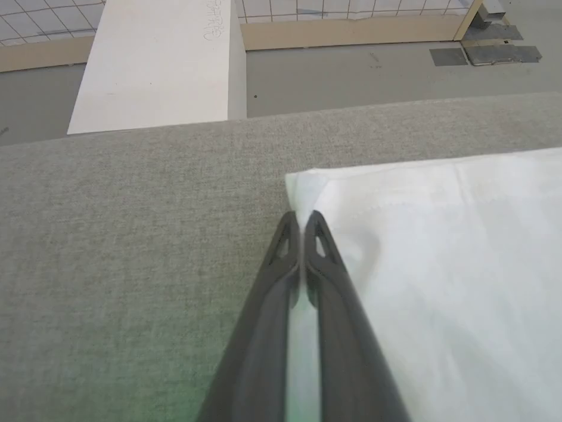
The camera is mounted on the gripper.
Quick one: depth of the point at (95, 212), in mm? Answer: 121 millimeters
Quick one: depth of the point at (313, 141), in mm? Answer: 133 millimeters
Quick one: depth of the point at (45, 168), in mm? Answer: 133 millimeters
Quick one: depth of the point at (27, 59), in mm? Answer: 658 millimeters
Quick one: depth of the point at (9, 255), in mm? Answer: 116 millimeters
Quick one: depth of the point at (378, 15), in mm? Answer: 556 millimeters
